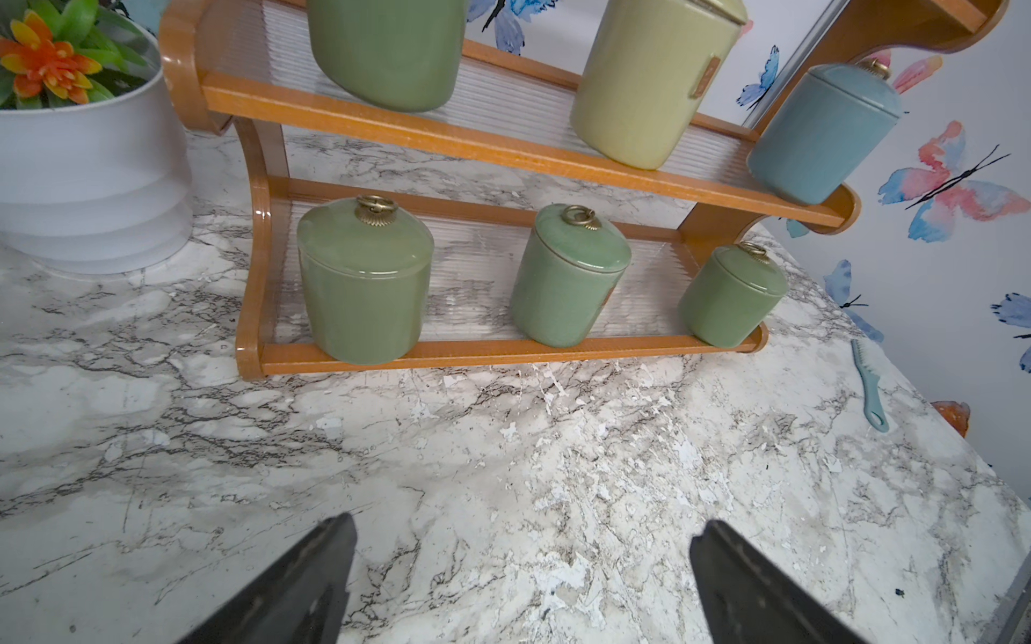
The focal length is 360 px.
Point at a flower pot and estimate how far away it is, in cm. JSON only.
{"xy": [94, 170], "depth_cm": 19.4}
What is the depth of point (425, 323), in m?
0.306
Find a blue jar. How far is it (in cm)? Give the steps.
Pixel: (839, 112)
Opposite edges: (789, 97), (865, 157)
Size in the image = √((865 - 789)² + (157 - 97)²) = 97 px
Physical size ≈ 7.2 cm
Distance from the camera = focal length × physical size / size in the image = 360 × 7.2 / 97 = 26.7 cm
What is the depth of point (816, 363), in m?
0.473
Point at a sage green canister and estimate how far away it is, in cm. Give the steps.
Pixel: (363, 242)
Opposite edges: (303, 288), (429, 272)
Size in the image = √((429 - 303)² + (288 - 272)²) = 127 px
Physical size ≈ 7.1 cm
Distance from the camera = focal length × physical size / size in the image = 360 × 7.1 / 127 = 20.1 cm
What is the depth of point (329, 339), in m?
0.224
